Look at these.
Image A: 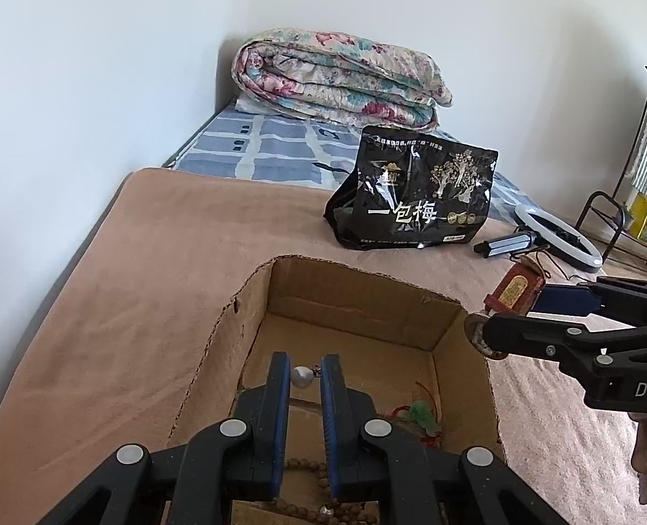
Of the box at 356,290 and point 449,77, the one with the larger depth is point 449,77.
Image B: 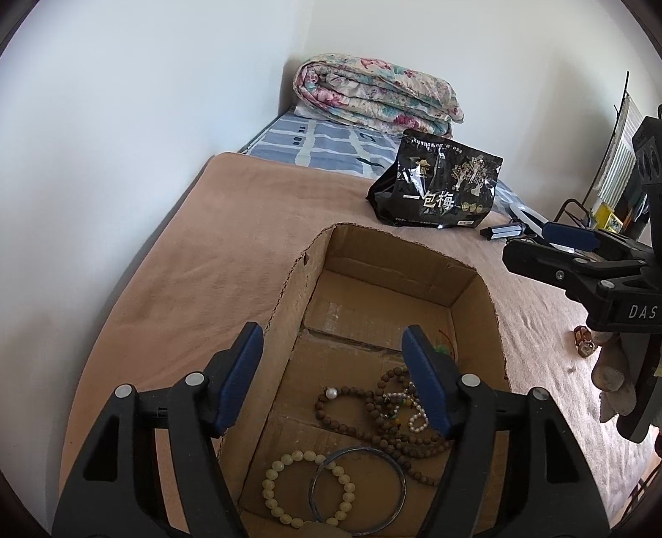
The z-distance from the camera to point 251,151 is 55cm.
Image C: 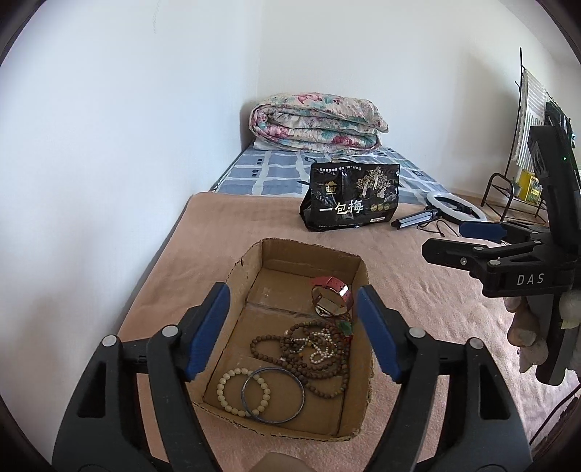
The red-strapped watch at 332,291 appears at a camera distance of 27cm.
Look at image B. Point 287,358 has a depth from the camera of 19cm.
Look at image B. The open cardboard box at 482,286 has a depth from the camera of 23cm.
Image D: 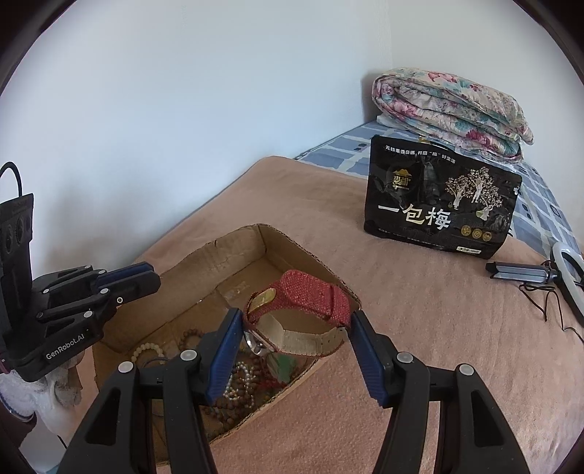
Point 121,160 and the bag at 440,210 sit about 50cm from each other.
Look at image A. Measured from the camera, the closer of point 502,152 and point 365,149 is point 365,149.
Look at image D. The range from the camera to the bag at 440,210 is 26cm.
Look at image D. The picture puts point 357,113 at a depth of 81cm.
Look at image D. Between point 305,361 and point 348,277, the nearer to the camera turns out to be point 305,361.
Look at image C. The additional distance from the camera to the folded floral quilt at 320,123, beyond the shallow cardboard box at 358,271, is 74cm.
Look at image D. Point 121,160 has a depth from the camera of 26cm.
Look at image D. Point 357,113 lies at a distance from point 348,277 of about 85cm.
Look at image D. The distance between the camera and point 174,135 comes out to 32cm.
